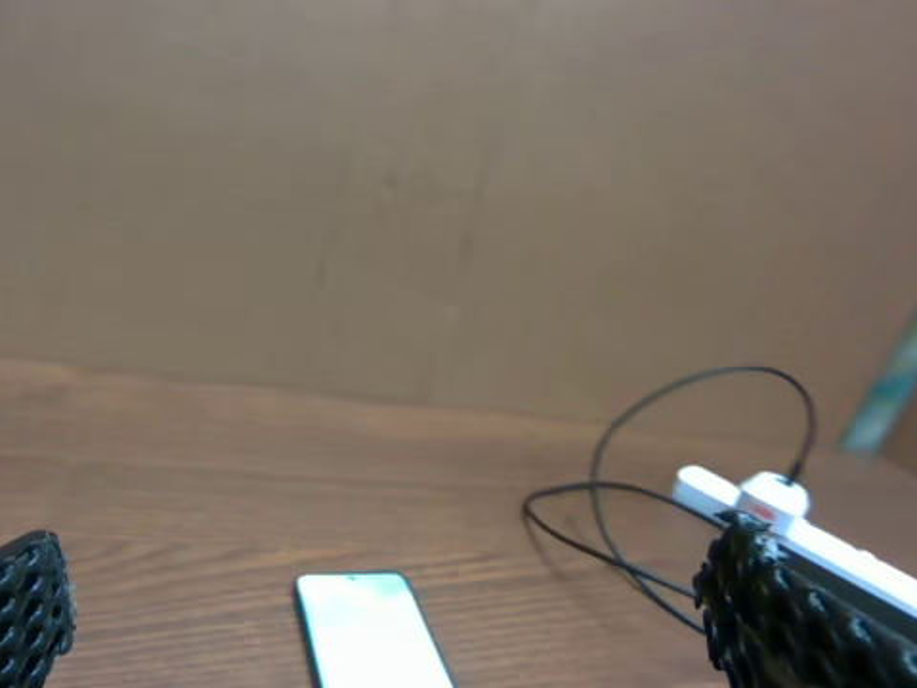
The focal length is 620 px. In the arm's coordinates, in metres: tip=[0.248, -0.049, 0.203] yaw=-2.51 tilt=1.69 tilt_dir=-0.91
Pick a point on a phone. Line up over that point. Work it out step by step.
Phone: at (373, 648)
Where the gripper would land: below the image
Gap right in the image ≈ 0.058 m
Gap up in the image ≈ 0.196 m
Image right, in the arm's axes = (cos(yaw), sin(yaw)) = (cos(-2.51), sin(-2.51)) = (-0.807, -0.590)
Image up, in the arm's axes = (-sin(yaw), cos(yaw)) = (0.590, -0.807)
Move = gap right × image right + gap up × image up = 0.058 × (-0.807, -0.590) + 0.196 × (0.590, -0.807) = (0.069, -0.192) m
Target = tip + move = (0.248, -0.049) + (0.069, -0.192) = (0.317, -0.241) m
Distance to move = √(0.069² + (-0.192)²) = 0.204 m
Lined up already (within 0.02 m)? 0.204 ≥ 0.02, so no
